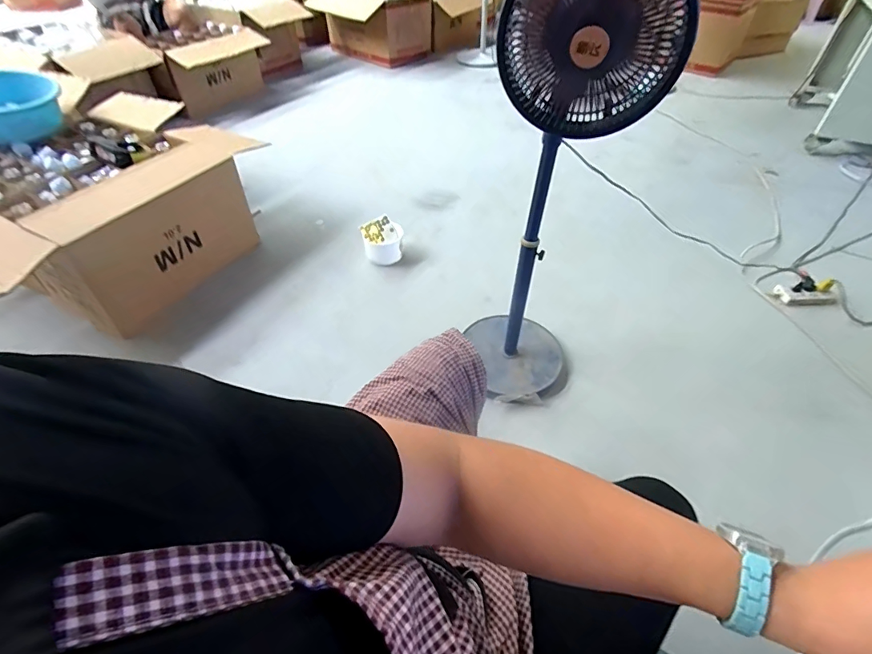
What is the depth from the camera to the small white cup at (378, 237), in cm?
178.1
